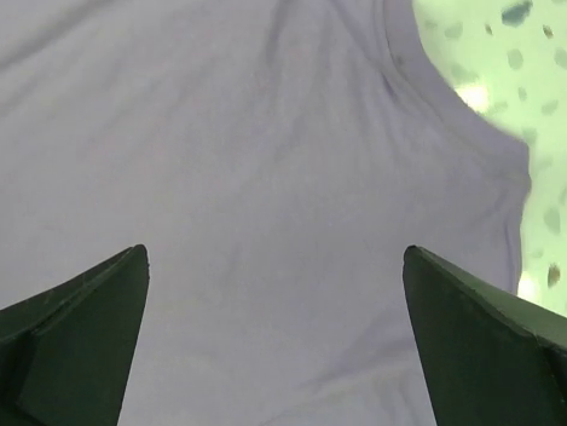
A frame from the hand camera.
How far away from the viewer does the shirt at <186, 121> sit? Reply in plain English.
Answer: Maybe 331 mm.
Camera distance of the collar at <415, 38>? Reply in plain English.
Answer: Depth: 299 mm.
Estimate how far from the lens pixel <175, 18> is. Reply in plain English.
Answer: About 324 mm from the camera.
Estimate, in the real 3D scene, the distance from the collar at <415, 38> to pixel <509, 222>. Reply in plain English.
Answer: Looks like 132 mm.
